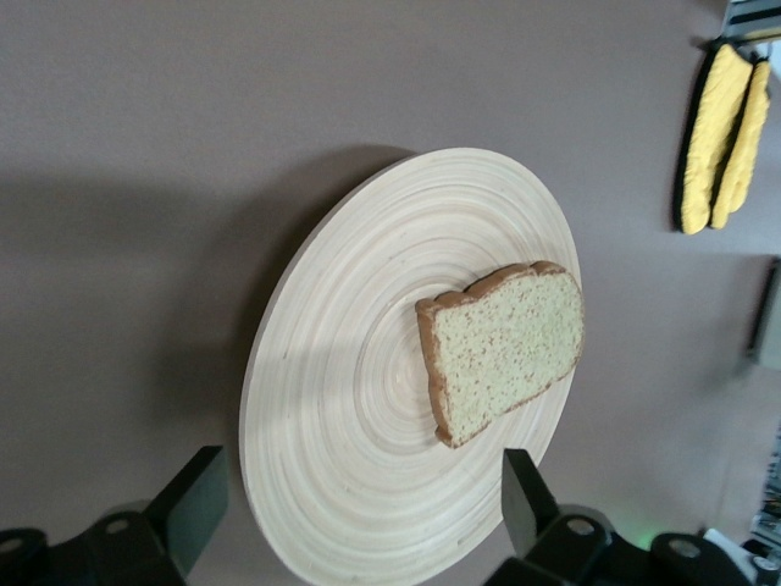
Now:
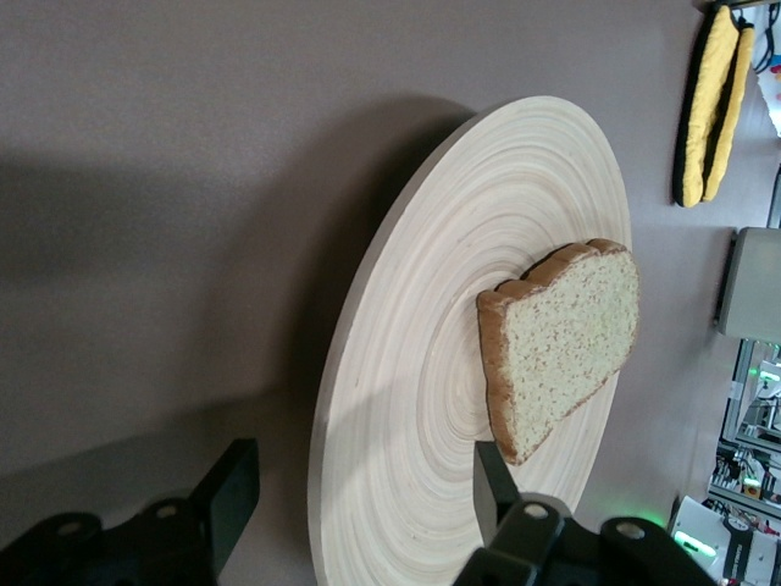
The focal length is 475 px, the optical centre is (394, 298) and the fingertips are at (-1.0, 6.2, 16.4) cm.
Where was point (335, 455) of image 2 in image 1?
[261, 405]
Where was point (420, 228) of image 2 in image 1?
[343, 246]
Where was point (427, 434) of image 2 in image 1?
[365, 409]
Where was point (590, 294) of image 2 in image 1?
[527, 308]
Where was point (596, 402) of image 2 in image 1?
[546, 405]
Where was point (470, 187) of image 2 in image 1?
[396, 216]
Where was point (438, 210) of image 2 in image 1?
[362, 234]
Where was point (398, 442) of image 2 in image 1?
[333, 411]
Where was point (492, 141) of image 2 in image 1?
[412, 181]
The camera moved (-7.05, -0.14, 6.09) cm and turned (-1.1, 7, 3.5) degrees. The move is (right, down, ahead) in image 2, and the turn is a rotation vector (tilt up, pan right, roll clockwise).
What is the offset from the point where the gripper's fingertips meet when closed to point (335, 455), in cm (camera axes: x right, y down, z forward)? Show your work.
Same point in image 1: (261, 405)
Lens distortion: small
Corrected for the turn = (261, 405) rotated by (1.1, -7, -3.5) degrees = (204, 410)
Parallax in x = 204 - 335 = -131 px
Pixels from centre = 204 - 394 = -190 px
Depth = (focal length · move right - pixels from centre · move ahead) / parallax = (475 · (-7.05) - (-190) · 6.09) / (-131) = (-3348.75 - (-1157.1)) / (-131) = -2191.65 / (-131) = 16.7 cm
Right of the camera = (x - centre x) · depth / focal length = (335 - 394) · 16.7 / 475 = -2.1 cm
Down from the camera = (y - centre y) · depth / focal length = (455 - 298) · 16.7 / 475 = 5.5 cm
From the fingertips = (right, down, depth) - fingertips = (-2.1, 5.5, 16.7) - (-1.0, 6.2, 16.4) = (-1.1, -0.7, 0.3) cm
Between the fingers? yes
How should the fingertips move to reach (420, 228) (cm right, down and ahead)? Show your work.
Same point in image 1: (343, 246)
Lens distortion: small
Corrected for the turn = (343, 246) rotated by (1.1, -7, -3.5) degrees = (280, 241)
Parallax in x = 280 - 420 = -140 px
Pixels from centre = 280 - 394 = -114 px
Depth = (focal length · move right - pixels from centre · move ahead) / parallax = (475 · (-7.05) - (-114) · 6.09) / (-140) = (-3348.75 - (-694.26)) / (-140) = -2654.49 / (-140) = 19.0 cm
Right of the camera = (x - centre x) · depth / focal length = (420 - 394) · 19.0 / 475 = 1.0 cm
Down from the camera = (y - centre y) · depth / focal length = (228 - 298) · 19.0 / 475 = -2.8 cm
From the fingertips = (right, down, depth) - fingertips = (1.0, -2.8, 19.0) - (-1.0, 6.2, 16.4) = (2.0, -9.0, 2.6) cm
Between the fingers? no
